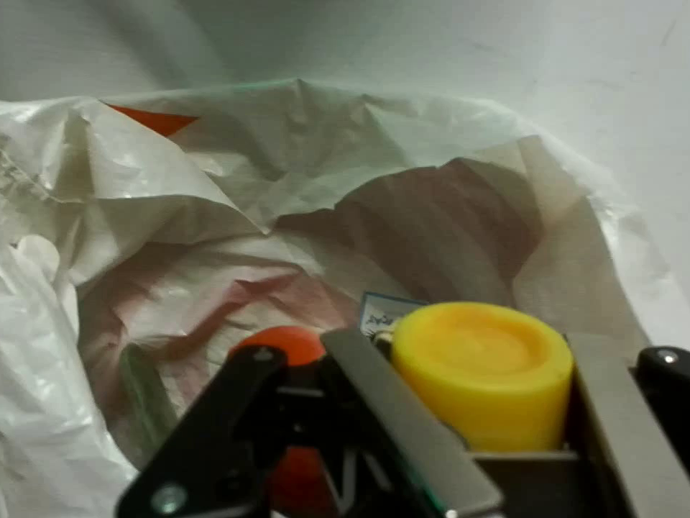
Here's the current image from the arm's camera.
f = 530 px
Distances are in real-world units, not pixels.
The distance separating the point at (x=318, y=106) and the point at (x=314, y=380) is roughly 14 cm.
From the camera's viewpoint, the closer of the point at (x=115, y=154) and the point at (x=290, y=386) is the point at (x=290, y=386).
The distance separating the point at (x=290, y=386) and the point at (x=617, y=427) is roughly 7 cm.
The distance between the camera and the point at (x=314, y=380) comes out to 12 cm.
